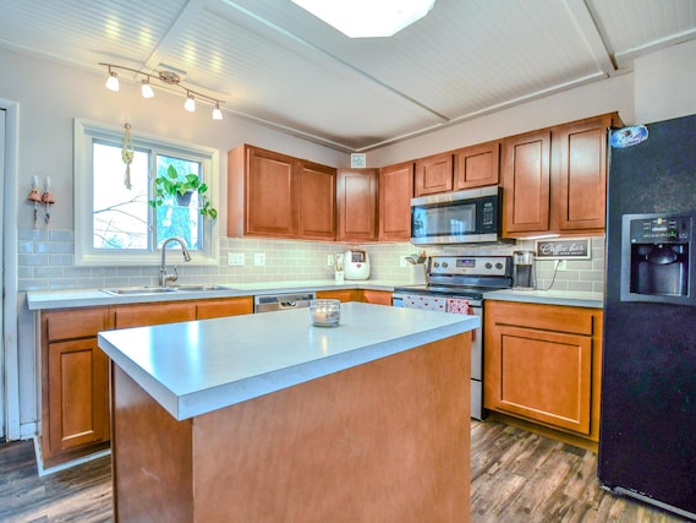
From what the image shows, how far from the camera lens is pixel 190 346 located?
899 millimetres

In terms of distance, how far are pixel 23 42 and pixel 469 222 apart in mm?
3182

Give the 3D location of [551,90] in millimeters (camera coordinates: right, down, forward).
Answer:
(1518, -1284, 2771)

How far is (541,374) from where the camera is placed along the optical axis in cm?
232

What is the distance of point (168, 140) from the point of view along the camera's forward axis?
110 inches

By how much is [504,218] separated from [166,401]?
2.75 meters

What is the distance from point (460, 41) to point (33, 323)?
10.4ft

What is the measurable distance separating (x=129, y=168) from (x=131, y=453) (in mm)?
2321

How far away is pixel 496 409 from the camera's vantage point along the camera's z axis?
2.53m

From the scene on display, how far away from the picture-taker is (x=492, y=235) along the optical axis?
2.81m

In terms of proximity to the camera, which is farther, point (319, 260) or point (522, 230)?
point (319, 260)

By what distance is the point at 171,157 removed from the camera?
2.88 m

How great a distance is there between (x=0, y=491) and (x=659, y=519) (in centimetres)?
302

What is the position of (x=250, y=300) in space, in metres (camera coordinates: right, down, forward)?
(-0.73, 0.29, 2.66)

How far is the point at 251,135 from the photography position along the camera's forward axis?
3.32 metres

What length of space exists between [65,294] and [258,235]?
140 cm

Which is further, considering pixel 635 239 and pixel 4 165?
pixel 4 165

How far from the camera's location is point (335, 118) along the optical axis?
3.31 m

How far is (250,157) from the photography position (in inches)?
118

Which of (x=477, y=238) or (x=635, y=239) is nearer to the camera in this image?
(x=635, y=239)

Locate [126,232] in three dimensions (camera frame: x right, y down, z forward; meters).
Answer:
(-1.67, -0.22, 2.67)

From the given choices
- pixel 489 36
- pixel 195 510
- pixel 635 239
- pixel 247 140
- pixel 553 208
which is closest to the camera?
pixel 195 510

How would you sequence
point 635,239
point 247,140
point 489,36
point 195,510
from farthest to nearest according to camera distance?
point 247,140
point 489,36
point 635,239
point 195,510
